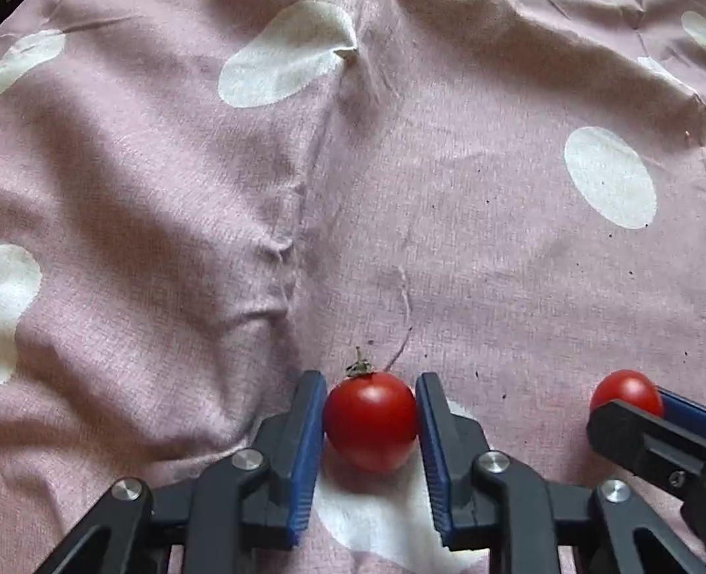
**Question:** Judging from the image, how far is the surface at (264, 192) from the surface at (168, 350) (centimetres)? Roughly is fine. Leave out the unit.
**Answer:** 6

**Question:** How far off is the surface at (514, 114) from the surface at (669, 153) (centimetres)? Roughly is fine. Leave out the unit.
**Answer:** 12

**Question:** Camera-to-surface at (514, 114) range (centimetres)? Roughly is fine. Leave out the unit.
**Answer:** 19

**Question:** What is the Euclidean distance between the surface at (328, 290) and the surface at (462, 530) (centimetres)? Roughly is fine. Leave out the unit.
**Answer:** 9

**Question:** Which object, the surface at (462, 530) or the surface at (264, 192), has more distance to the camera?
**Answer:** surface at (264, 192)

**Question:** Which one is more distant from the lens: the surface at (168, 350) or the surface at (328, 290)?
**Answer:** surface at (328, 290)

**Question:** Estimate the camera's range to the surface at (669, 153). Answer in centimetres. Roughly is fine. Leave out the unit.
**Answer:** 20

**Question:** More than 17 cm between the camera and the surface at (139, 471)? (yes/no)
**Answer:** no

